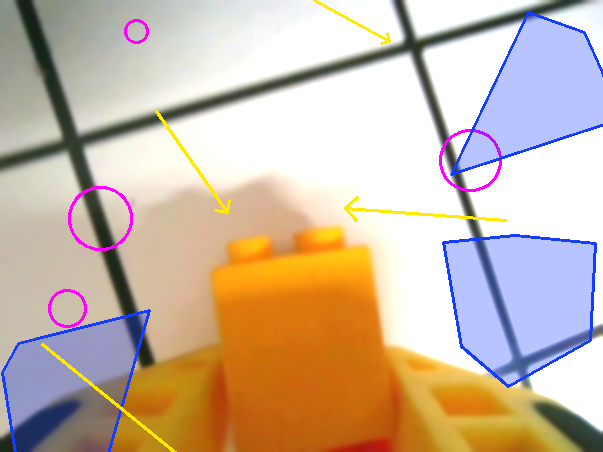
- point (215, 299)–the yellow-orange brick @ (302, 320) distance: 1.7 centimeters.
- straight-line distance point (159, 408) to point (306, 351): 3.1 centimeters.
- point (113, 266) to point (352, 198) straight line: 6.8 centimeters.
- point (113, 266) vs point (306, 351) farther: Point (113, 266).
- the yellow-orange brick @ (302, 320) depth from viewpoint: 7.1 centimeters.
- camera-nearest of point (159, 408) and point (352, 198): Point (159, 408).
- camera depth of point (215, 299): 7.1 centimeters.
